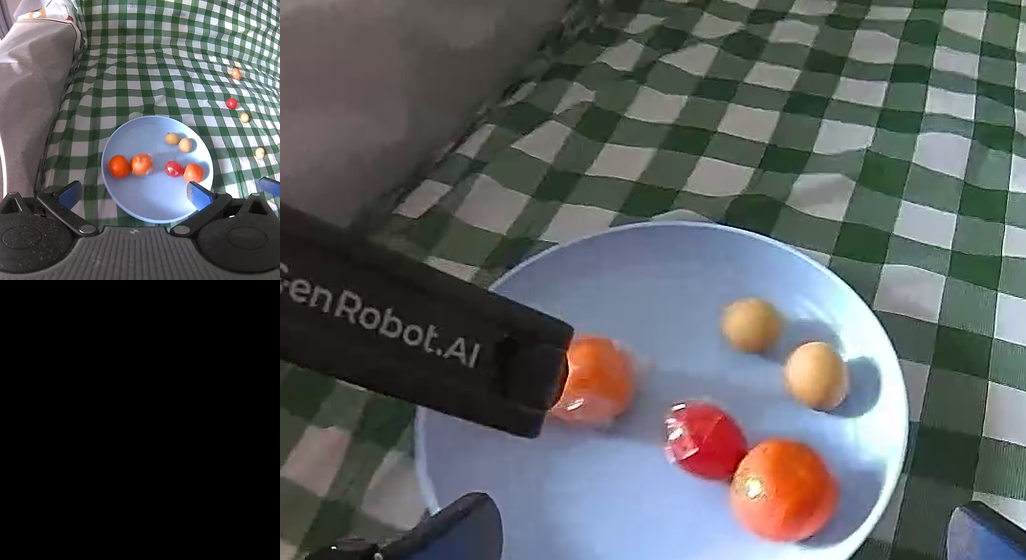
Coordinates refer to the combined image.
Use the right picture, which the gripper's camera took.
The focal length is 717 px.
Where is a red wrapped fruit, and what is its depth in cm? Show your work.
Position in the image: (704, 439)
Edges: (685, 471), (721, 408)
Size in the image = sqrt((721 - 685)^2 + (471 - 408)^2) = 73 px
Actual size: about 2.7 cm
Distance = focal length * actual size / size in the image = 717 * 2.7 / 73 = 26.5 cm
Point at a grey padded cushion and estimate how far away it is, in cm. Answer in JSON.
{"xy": [370, 11], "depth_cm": 32.5}
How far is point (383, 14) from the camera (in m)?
0.33
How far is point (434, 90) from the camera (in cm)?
38.2
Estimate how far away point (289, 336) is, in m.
0.10
